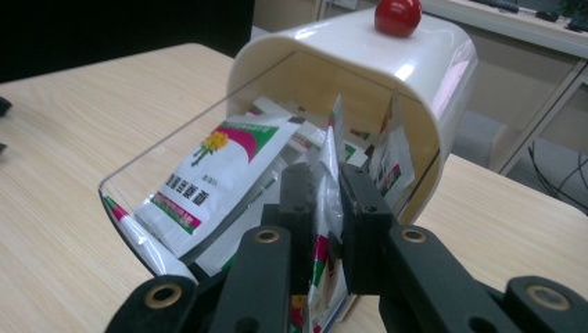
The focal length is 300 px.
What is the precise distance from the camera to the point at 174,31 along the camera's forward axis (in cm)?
122.1

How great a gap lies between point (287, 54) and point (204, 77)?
1.280 ft

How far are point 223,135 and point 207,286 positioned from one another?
0.12 meters

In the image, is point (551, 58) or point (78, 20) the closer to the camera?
point (78, 20)

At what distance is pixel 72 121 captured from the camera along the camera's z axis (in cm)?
39.5

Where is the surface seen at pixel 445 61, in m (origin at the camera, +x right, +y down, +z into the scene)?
(0.084, -0.058, 0.165)

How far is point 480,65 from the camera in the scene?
1.28 m

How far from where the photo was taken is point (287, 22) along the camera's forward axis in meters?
1.66

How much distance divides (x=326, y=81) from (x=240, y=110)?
0.07 meters

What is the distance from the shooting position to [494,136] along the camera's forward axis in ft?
6.13

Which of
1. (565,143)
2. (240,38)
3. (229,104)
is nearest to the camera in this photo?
(229,104)

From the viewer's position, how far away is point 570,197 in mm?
1492

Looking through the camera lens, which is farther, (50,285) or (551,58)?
(551,58)

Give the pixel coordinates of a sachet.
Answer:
(326, 172)

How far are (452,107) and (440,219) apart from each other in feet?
0.85

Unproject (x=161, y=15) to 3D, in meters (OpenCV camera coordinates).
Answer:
(-0.503, -0.573, 1.142)

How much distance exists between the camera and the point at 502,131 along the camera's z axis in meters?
1.70

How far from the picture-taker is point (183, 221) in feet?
0.44
